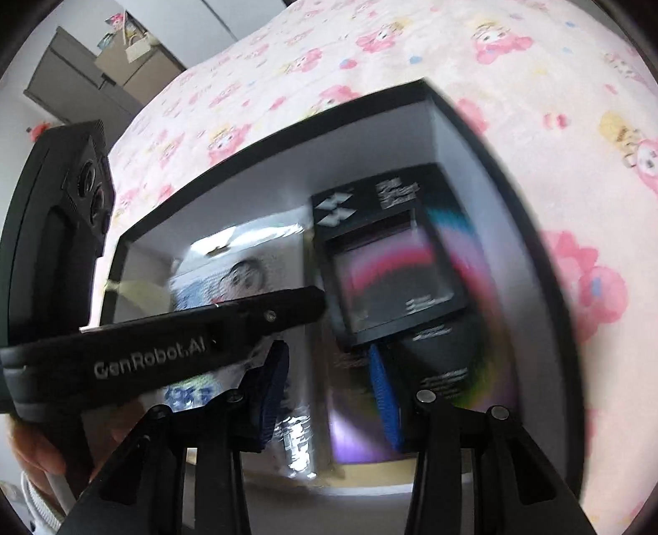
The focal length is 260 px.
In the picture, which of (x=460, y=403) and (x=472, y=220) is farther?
(x=472, y=220)

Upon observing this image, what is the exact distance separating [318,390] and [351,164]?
0.15 meters

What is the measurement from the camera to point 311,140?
0.15 meters

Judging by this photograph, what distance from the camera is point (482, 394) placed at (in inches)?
4.01

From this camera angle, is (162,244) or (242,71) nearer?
(162,244)

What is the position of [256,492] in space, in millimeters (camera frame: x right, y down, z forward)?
(-61, 188, 148)

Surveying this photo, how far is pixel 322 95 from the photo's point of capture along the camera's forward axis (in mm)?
278

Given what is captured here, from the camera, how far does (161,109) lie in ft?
2.08

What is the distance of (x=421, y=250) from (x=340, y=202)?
0.07m

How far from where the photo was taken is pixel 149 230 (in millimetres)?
195

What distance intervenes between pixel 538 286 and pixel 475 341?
5.5cm

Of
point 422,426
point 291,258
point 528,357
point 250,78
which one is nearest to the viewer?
point 422,426

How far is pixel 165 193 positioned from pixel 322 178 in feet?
1.07

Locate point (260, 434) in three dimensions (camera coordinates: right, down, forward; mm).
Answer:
(-21, 51, 65)

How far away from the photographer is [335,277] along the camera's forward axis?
15.6cm

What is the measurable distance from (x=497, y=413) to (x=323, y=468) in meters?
0.11

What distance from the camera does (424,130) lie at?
14.4 centimetres

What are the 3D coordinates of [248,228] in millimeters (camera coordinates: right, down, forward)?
(-68, -33, 211)

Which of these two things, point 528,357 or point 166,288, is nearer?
point 528,357

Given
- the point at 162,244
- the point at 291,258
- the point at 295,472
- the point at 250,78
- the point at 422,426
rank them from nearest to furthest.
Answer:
the point at 422,426 → the point at 295,472 → the point at 291,258 → the point at 162,244 → the point at 250,78

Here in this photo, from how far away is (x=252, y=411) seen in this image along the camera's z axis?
0.07 meters

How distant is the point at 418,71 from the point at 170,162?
43.7cm

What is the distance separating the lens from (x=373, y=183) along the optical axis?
17.5cm
